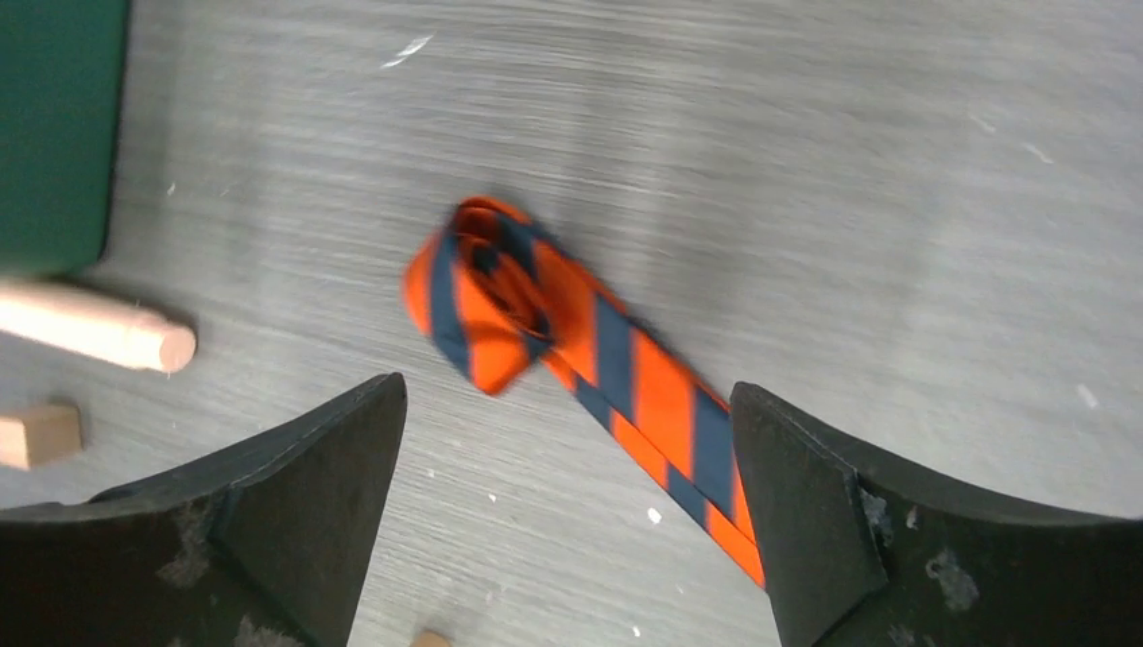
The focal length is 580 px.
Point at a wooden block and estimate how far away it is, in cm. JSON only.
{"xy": [41, 427], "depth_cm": 34.6}
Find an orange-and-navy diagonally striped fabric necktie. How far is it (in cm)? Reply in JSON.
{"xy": [510, 306], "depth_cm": 23.7}
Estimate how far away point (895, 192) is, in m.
0.22
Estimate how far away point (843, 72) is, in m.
0.22
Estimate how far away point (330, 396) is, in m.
0.31
